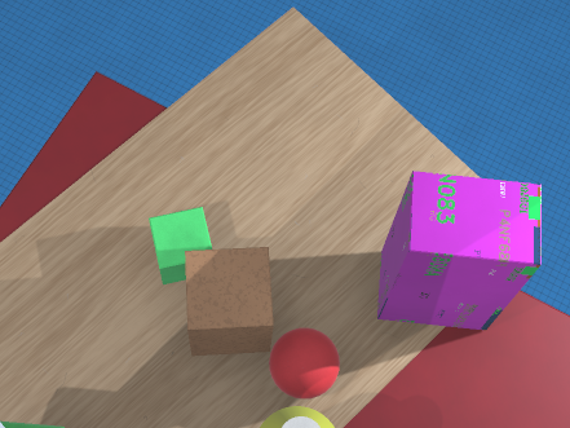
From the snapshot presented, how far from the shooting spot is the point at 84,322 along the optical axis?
2.879 ft

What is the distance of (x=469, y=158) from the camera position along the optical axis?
1.930 m

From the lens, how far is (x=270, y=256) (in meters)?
0.906

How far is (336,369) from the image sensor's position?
832 millimetres

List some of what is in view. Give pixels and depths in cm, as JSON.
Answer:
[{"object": "ball", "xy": [304, 363], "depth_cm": 81.6}, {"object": "box", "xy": [459, 250], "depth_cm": 72.9}]

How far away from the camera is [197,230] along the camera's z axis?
0.863 meters

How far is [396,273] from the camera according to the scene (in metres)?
0.786

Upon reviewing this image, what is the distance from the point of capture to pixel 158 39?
199.3 centimetres

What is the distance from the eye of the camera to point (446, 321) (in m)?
0.876

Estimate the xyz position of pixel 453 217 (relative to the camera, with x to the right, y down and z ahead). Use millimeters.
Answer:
(118, 3, 738)

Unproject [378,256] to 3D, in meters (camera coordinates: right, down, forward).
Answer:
(0.081, 0.037, 0.910)
